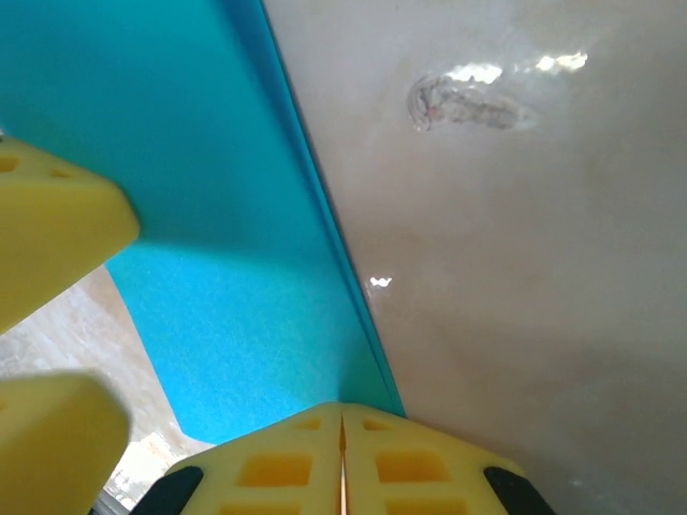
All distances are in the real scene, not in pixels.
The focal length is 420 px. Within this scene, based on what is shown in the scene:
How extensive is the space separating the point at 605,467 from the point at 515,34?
0.060 metres

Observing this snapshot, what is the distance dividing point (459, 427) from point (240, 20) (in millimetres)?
76

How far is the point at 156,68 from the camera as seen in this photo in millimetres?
79

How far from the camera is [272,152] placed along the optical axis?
7.2cm

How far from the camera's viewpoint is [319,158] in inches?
2.71

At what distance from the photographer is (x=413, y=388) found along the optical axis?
77 mm

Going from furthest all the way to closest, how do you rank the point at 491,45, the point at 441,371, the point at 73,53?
the point at 73,53
the point at 441,371
the point at 491,45

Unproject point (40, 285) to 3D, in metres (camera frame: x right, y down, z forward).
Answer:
(-0.065, 0.005, 0.090)

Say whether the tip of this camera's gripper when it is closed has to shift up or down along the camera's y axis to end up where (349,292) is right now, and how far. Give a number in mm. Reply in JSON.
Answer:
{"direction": "up", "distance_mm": 30}

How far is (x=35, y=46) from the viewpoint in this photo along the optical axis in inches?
3.92

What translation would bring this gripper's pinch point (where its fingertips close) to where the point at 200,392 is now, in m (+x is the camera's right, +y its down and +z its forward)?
(-0.044, 0.004, 0.033)

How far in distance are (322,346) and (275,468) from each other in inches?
0.94

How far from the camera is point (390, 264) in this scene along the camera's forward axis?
0.069 metres

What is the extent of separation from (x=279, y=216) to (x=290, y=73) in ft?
0.079

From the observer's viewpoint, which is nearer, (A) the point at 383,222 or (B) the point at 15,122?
(A) the point at 383,222

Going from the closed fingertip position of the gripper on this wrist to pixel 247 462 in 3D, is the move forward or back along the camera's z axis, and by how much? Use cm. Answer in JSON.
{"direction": "back", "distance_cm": 2.7}

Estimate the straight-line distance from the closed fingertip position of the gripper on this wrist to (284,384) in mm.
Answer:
17

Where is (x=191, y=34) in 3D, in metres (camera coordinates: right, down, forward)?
(-0.026, -0.039, 0.071)

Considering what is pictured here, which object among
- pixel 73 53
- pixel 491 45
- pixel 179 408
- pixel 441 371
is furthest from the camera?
pixel 179 408

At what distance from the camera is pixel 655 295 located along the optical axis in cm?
4.9

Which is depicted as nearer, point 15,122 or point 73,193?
point 73,193

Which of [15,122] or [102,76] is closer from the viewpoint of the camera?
[102,76]

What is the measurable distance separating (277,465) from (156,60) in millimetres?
76

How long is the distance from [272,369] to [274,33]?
70mm

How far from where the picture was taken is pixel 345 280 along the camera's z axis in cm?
7.5

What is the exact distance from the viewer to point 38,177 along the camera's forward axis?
89 mm

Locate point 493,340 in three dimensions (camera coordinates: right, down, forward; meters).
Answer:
(0.022, 0.012, 0.063)
